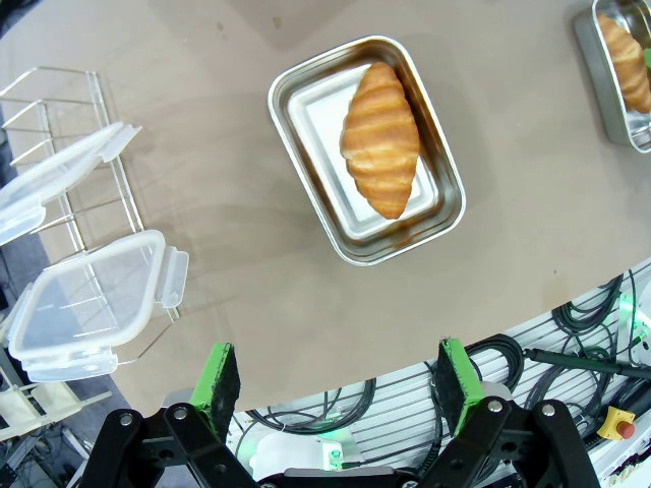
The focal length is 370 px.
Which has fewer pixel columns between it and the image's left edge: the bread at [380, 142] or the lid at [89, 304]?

The lid

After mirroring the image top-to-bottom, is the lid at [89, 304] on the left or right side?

Left

